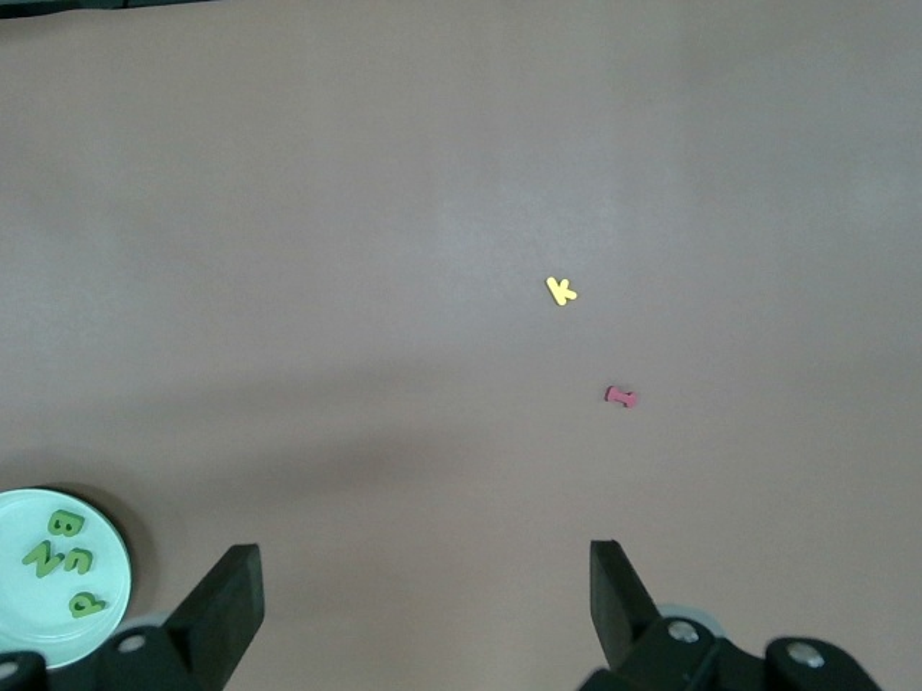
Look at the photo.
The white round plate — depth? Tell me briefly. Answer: That's 60.8 centimetres.
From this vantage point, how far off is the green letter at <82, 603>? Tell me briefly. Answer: About 60.9 centimetres from the camera.
